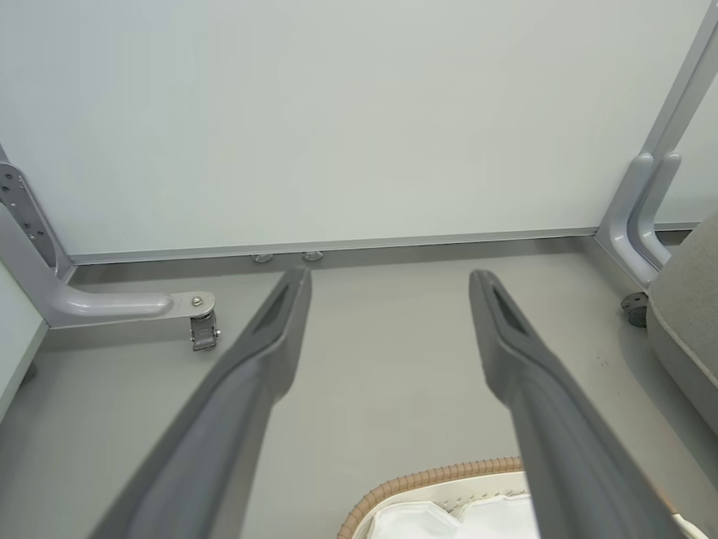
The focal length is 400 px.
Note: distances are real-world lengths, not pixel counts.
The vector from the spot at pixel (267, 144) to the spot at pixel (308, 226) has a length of 15.0 cm.
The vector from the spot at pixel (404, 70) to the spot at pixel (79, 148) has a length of 43.3 cm.
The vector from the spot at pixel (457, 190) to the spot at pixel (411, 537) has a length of 48.5 cm.
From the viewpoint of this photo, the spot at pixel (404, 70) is 50.5 cm away.
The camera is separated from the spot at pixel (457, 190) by 64.4 cm.
